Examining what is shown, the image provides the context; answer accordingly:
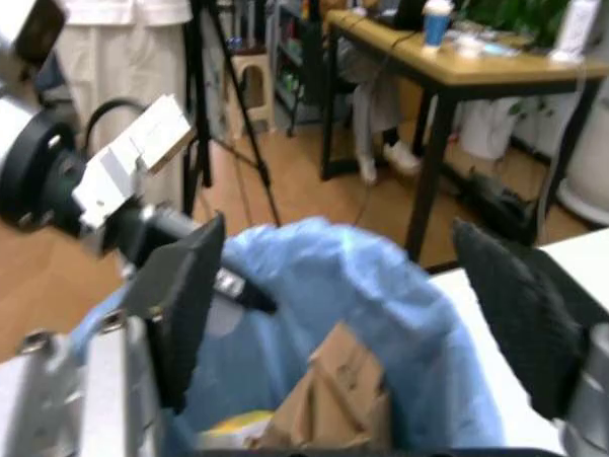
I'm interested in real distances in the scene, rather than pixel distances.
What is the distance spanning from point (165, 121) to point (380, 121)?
5.518 feet

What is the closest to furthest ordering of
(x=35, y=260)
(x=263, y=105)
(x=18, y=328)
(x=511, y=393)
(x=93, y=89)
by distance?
(x=511, y=393) < (x=93, y=89) < (x=18, y=328) < (x=35, y=260) < (x=263, y=105)

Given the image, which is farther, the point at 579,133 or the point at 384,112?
the point at 384,112

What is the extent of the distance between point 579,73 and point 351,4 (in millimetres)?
1169

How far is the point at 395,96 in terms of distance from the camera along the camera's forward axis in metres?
1.791

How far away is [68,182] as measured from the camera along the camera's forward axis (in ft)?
0.888

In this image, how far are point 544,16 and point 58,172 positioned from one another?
2.468 meters

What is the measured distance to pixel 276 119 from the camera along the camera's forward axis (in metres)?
2.602

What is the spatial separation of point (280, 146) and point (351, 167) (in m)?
0.541

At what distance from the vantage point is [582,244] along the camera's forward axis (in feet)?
1.232

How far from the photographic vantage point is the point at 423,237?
1.279 m

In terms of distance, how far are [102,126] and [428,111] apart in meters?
1.846

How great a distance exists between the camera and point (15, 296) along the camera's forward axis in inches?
52.01

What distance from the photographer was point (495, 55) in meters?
1.214

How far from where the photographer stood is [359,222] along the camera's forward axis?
1782 mm

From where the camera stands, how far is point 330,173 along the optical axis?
202.8 centimetres

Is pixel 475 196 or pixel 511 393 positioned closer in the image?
pixel 511 393

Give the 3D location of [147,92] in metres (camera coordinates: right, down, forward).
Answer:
(-0.346, -0.223, 0.715)

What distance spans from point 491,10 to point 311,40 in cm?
117.5

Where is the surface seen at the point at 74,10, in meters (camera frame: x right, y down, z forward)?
(-0.456, -0.324, 0.642)

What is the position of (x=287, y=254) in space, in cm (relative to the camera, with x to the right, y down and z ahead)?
(-1.3, 1.5, 24.6)

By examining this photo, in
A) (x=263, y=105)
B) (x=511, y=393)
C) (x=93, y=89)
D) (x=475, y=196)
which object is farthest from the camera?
(x=263, y=105)

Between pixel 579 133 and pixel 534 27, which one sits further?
pixel 534 27
